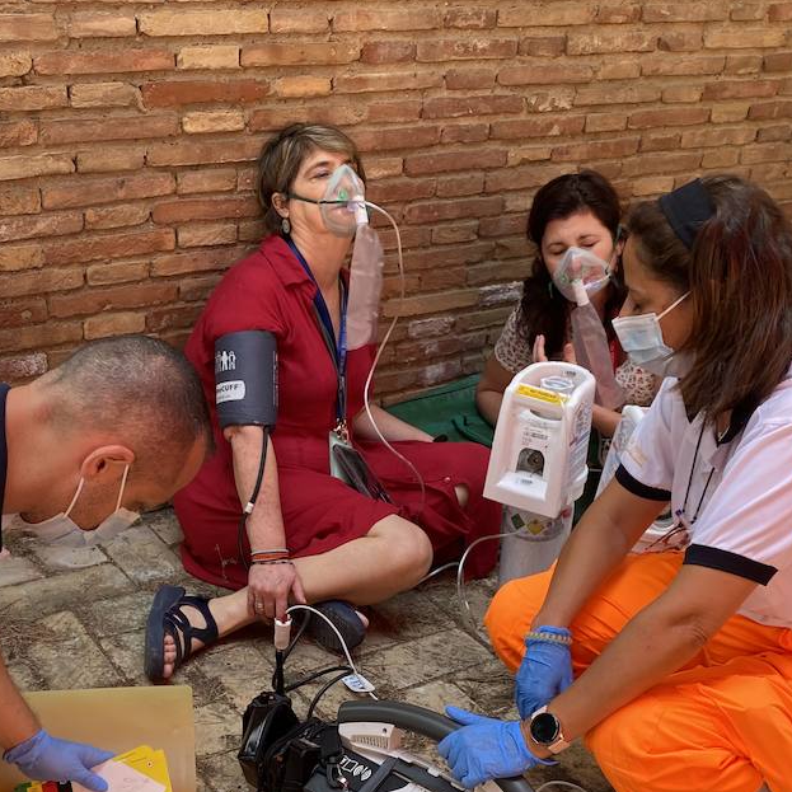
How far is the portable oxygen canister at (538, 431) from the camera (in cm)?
319.5
